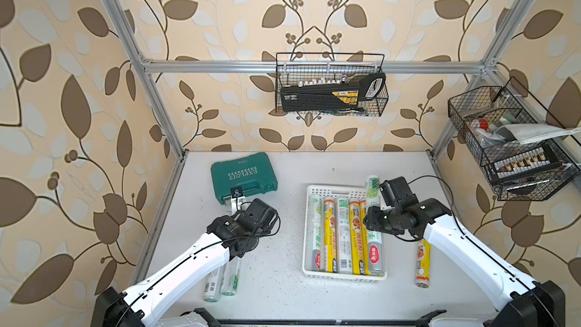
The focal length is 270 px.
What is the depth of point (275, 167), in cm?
117.6
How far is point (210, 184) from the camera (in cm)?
108.5
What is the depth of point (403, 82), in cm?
99.3
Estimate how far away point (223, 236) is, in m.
0.54
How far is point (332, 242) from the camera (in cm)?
90.7
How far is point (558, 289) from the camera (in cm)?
41.5
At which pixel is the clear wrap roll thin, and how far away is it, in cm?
(230, 271), 84.7 cm
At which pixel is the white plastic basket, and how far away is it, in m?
(340, 189), 1.002 m
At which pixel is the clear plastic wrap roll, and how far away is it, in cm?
(212, 293), 81.0 cm
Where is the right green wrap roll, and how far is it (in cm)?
(376, 257), 74.8 cm
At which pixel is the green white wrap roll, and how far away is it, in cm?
(344, 212), 97.5 cm
